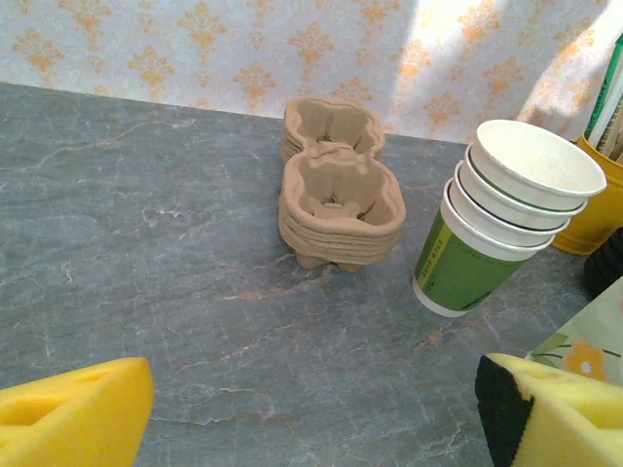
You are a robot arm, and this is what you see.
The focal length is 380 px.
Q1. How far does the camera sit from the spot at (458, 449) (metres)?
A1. 0.272 m

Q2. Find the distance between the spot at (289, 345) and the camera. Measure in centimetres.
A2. 30.8 cm

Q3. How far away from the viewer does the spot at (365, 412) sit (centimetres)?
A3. 28.1 cm

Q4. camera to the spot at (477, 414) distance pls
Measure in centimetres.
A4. 29.3 cm

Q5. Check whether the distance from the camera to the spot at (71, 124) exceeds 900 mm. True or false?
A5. false

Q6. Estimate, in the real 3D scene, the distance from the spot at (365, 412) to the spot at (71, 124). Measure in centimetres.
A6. 46.1 cm

